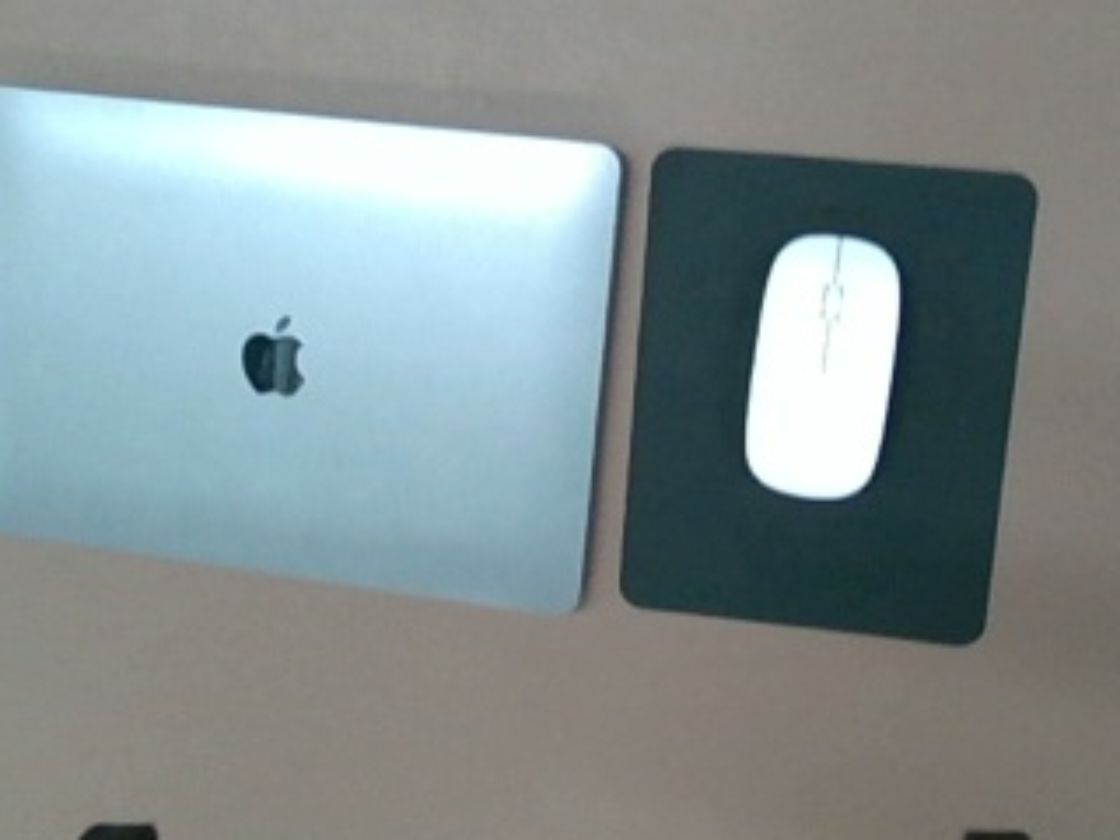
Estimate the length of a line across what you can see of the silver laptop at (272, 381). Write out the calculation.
Actual size ≈ 20.8 cm
Opposite edges: (255, 565), (298, 116)
Size in pixels = √((298 - 255)² + (565 - 116)²) = 451 px
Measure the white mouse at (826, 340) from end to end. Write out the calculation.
Actual size ≈ 11.5 cm
Opposite edges: (804, 498), (842, 235)
Size in pixels = √((842 - 804)² + (498 - 235)²) = 266 px
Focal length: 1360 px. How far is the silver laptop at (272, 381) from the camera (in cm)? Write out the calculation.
Depth = focal length × actual size / size in pixels = 1360 × 20.8 / 451 = 62.7 cm
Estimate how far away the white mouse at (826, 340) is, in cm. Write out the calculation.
Depth = focal length × actual size / size in pixels = 1360 × 11.5 / 266 = 58.8 cm
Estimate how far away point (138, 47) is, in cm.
61.0
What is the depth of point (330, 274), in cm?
60.7
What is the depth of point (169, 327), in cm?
62.2
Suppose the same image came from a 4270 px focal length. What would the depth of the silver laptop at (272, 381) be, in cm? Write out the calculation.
Depth = focal length × actual size / size in pixels = 4270 × 20.8 / 451 = 196.9 cm
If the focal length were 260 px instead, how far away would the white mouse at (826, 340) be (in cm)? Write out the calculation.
Depth = focal length × actual size / size in pixels = 260 × 11.5 / 266 = 11.2 cm
